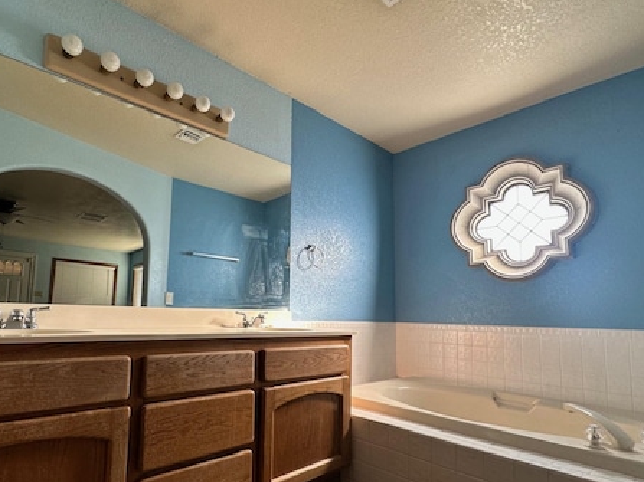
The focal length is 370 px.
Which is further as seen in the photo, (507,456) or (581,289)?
(581,289)

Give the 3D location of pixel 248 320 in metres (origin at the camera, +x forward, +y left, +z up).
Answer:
(1.97, 0.42, -0.45)

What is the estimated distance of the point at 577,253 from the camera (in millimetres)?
2295

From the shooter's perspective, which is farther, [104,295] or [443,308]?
[443,308]

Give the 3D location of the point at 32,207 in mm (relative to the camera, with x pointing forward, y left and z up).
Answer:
(1388, 1187, 132)

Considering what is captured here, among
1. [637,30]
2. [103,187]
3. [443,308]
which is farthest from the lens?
[443,308]

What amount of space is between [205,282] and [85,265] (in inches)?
22.9

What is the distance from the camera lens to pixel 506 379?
2.36 meters

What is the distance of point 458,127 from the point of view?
2.87 m

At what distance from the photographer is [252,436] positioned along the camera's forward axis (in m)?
1.34

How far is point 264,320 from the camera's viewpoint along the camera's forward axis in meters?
2.03

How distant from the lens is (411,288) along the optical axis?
2.93 meters

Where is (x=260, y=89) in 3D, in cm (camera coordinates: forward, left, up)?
(226, 39, 88)

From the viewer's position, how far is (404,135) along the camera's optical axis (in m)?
2.98

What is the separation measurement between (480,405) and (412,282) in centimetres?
100

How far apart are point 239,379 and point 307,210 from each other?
1.31 m

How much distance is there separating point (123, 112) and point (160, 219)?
50cm

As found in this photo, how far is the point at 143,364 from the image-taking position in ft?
3.59

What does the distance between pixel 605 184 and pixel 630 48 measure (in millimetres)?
666

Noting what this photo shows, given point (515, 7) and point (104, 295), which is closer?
point (104, 295)

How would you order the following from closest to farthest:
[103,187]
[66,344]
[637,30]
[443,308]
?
[66,344]
[103,187]
[637,30]
[443,308]

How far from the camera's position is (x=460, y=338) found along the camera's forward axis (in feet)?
8.56

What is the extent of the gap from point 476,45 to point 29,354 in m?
2.35
